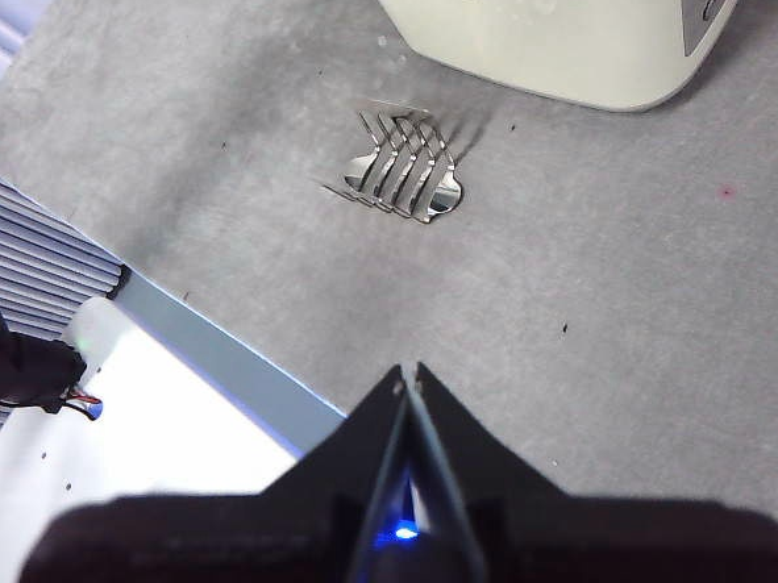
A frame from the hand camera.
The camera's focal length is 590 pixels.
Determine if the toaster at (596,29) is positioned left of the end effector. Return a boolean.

False

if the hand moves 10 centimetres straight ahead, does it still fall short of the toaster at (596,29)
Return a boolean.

True

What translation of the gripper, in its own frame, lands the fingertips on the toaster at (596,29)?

Right: 10.7 centimetres; up: 7.4 centimetres; forward: 26.3 centimetres

